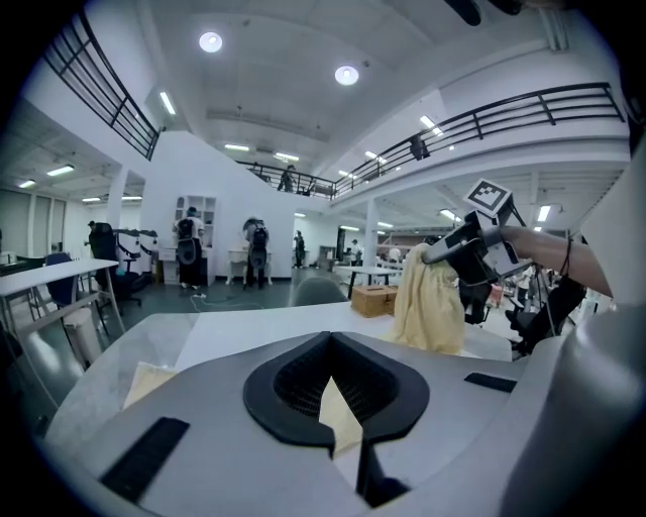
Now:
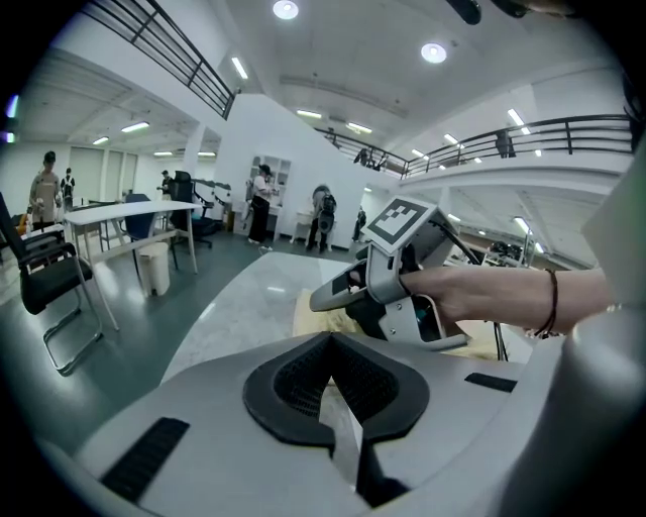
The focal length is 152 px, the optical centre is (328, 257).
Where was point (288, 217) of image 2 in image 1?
[220, 257]
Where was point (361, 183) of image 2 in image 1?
[292, 209]
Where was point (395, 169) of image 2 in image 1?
[323, 191]
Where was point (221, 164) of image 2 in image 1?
[145, 208]
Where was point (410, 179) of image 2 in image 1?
[339, 198]
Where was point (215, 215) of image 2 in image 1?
[143, 267]
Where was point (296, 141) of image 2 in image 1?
[220, 177]
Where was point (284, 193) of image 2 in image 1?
[212, 232]
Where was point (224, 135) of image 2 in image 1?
[148, 178]
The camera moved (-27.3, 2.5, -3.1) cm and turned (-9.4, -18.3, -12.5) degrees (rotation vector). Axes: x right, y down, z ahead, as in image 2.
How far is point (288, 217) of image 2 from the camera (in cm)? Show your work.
Match in image 1: (220, 257)
Lens distortion: too large to triangulate
Estimated depth: about 364.7 cm
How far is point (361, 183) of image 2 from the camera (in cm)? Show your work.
Match in image 1: (292, 209)
Lens distortion: small
Without the rotation = (292, 209) rotated by (9.4, 18.3, 12.5) degrees = (355, 179)
Shift in x = 355 - 361 = -6 px, too small to triangulate
Estimated depth: about 370.3 cm
